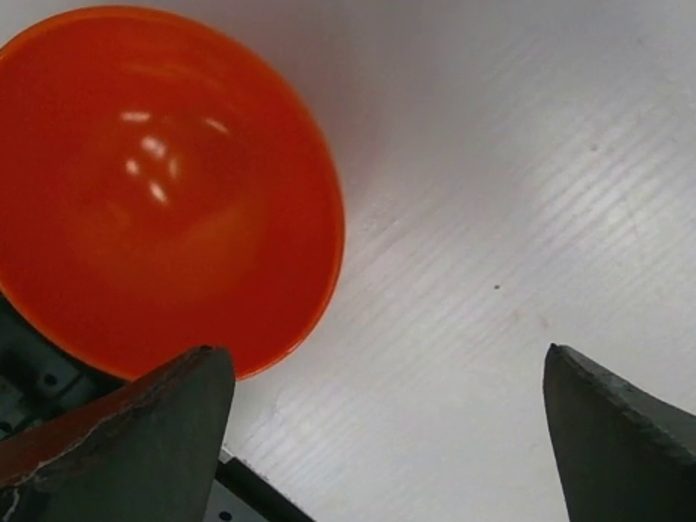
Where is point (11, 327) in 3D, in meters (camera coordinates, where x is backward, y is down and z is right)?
(-0.268, 0.026, -0.134)

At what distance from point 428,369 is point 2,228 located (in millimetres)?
164

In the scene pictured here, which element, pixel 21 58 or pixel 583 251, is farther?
pixel 583 251

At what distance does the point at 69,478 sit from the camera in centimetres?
7.9

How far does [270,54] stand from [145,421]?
15.5 cm

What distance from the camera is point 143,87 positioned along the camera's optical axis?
210 mm

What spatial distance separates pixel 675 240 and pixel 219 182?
0.162 metres

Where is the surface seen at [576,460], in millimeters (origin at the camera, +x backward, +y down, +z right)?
(-120, 38, 44)

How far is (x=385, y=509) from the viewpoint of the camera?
29.7cm

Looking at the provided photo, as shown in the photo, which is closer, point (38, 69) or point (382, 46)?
point (38, 69)

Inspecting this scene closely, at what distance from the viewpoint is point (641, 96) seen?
21.1 cm

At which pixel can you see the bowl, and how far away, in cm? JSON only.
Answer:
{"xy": [149, 185], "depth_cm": 22.7}

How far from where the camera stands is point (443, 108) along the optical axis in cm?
22.6

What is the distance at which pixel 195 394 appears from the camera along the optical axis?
0.414ft

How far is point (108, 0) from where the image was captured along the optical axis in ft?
0.759

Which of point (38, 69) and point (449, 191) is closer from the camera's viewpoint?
point (38, 69)

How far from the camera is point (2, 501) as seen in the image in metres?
0.066

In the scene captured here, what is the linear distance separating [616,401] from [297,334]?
0.114 m
